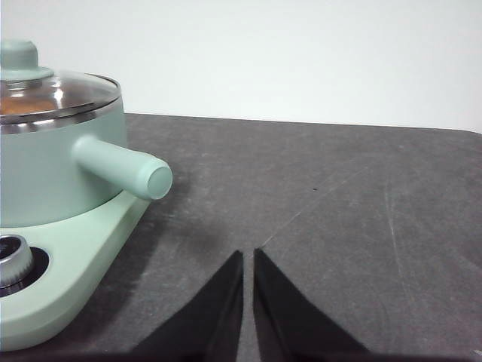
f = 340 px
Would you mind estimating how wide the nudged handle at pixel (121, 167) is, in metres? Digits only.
0.027
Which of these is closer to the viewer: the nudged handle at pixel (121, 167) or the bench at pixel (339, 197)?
nudged handle
